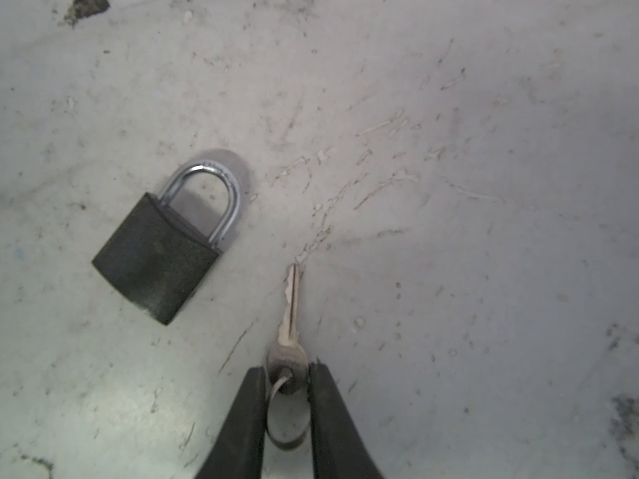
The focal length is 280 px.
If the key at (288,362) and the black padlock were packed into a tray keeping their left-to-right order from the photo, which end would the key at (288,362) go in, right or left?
Right
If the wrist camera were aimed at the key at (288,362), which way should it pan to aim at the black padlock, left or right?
Left
